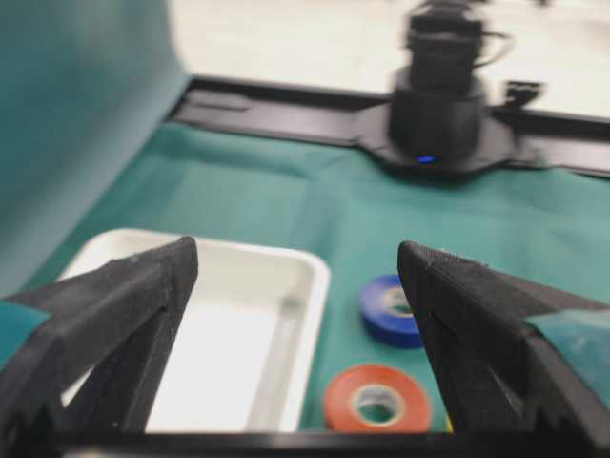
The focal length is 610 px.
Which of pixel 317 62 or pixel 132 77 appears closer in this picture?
pixel 132 77

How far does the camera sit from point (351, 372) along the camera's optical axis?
460mm

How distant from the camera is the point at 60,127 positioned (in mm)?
647

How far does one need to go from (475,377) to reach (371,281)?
0.427m

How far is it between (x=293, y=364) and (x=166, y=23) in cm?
62.7

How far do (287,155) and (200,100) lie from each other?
22.5 centimetres

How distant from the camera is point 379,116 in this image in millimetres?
858

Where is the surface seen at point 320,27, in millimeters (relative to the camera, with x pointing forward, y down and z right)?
(3570, -1160, 148)

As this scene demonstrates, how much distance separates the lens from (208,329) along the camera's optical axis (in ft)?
1.730

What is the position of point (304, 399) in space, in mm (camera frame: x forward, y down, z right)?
(463, 133, 7)

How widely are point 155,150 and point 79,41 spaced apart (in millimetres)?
168

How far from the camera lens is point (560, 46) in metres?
3.479

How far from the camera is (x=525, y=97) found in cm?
91.3

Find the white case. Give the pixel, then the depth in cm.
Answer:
[314,276], 54.4 cm

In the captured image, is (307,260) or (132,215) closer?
(307,260)

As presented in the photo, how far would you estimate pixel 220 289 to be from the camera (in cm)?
56.9

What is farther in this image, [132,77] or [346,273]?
[132,77]

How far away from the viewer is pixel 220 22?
359.4 centimetres
